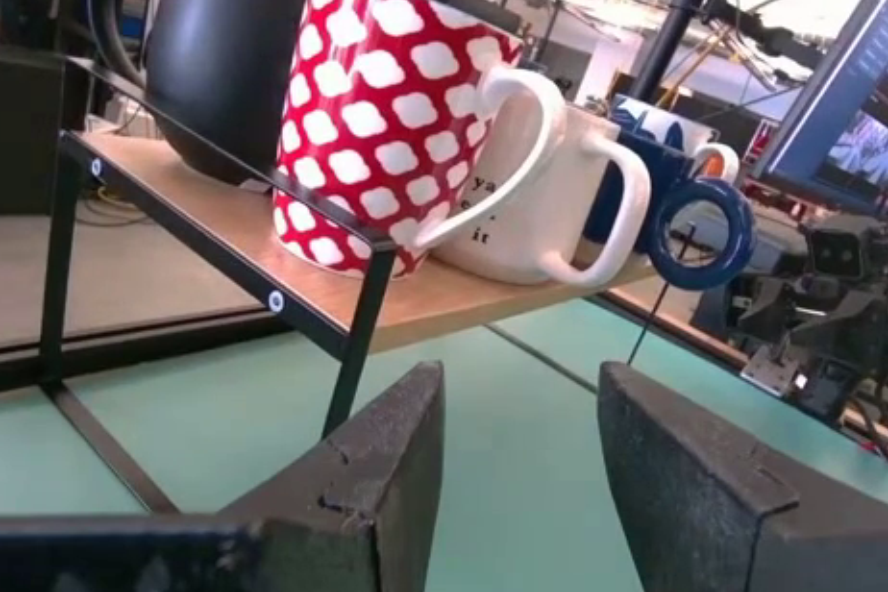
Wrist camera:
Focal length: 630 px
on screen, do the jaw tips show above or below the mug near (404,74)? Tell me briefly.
In the picture, the jaw tips are below the mug near (404,74).
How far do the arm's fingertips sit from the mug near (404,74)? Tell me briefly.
About 13.6cm straight-line.
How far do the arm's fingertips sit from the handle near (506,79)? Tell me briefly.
About 14.2cm straight-line.
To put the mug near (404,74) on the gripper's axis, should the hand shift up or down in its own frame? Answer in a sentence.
Go up.
